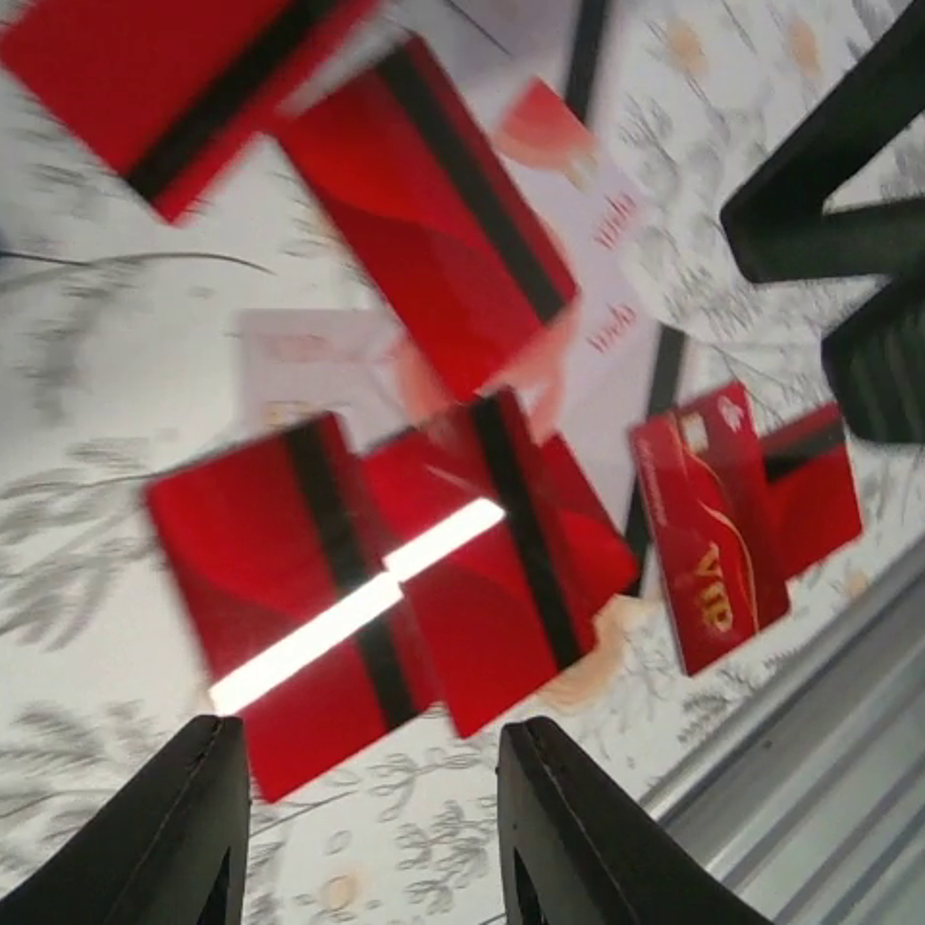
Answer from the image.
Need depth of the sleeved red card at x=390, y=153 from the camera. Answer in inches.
~8.5 in

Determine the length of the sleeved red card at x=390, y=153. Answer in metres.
~0.083 m

